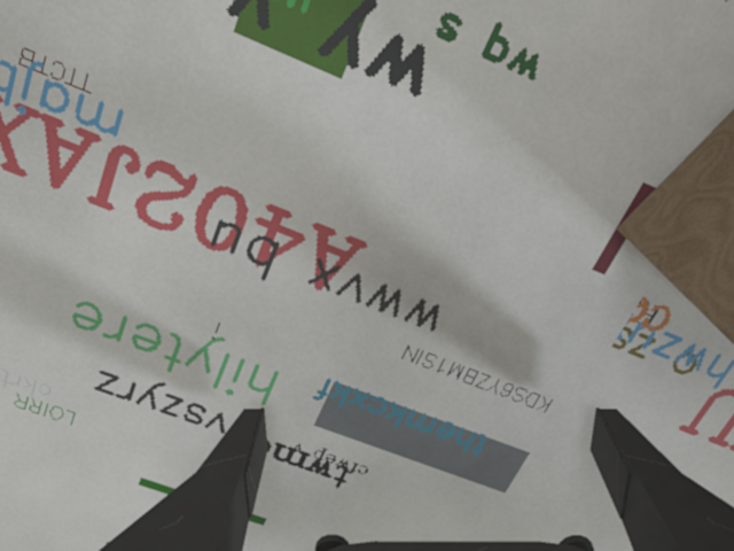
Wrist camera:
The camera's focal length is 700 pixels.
Question: The spot at pixel (541, 186) is how far from the camera? (in m)
Answer: 0.137

Question: So how far away from us is the spot at pixel (315, 496) in this picture? (in m)
Answer: 0.167

Question: What's the camera's distance to the spot at pixel (635, 307)? (in m)
Answer: 0.147

Question: how far is the spot at pixel (330, 334) from the spot at pixel (513, 157) in real life
(in m)
Answer: 0.053

